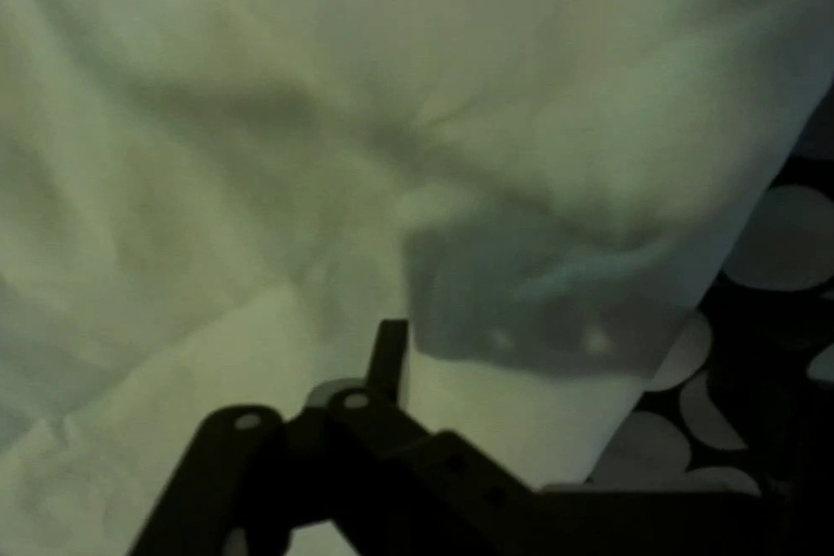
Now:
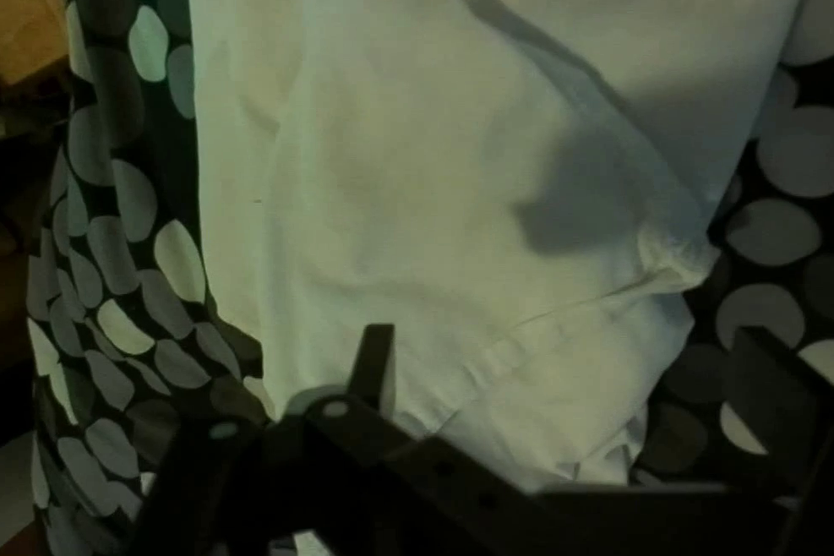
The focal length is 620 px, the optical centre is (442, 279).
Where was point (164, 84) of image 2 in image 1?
out of view
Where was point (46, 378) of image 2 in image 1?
out of view
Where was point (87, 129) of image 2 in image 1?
out of view
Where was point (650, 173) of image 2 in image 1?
out of view
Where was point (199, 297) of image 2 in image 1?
out of view
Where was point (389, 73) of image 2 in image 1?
out of view
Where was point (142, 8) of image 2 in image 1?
out of view
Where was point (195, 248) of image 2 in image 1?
out of view
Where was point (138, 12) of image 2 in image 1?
out of view
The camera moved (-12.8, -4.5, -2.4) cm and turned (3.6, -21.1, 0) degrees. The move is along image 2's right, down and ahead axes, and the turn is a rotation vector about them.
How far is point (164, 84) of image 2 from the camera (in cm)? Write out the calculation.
Match in image 1: out of view, so can't triangulate
Depth by eye: about 28.9 cm
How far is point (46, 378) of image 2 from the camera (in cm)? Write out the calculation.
Match in image 1: out of view, so can't triangulate
Depth by eye: about 52.8 cm
